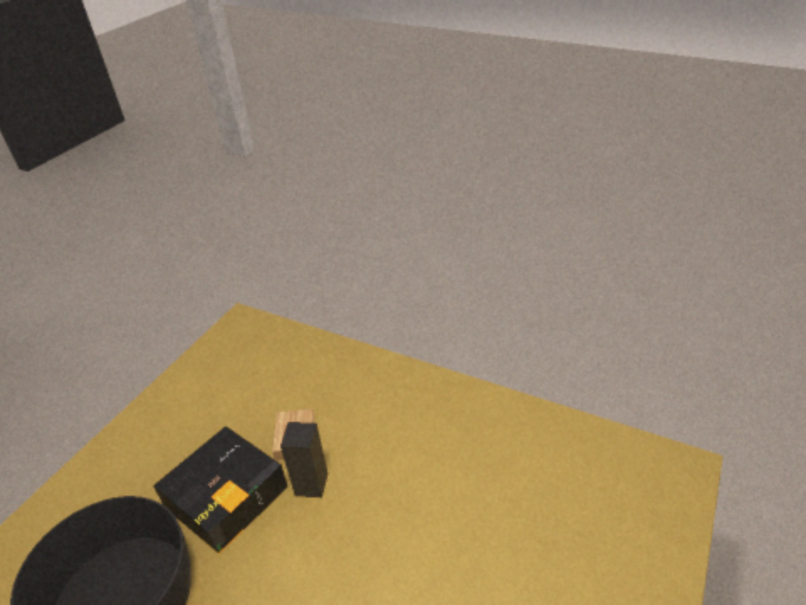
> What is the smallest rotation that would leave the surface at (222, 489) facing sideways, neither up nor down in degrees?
90
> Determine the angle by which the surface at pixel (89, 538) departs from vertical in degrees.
11
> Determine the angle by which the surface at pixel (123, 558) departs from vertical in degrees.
90
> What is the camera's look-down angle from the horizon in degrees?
40
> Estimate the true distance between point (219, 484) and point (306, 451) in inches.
6
